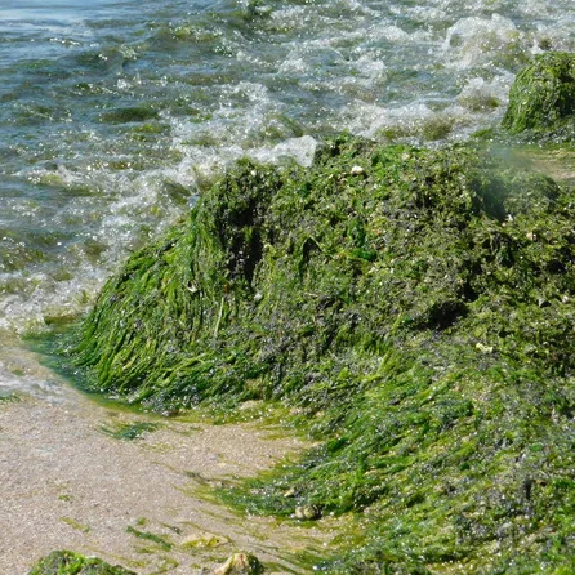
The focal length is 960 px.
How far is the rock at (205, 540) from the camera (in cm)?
360.5
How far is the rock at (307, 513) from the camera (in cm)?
384.6
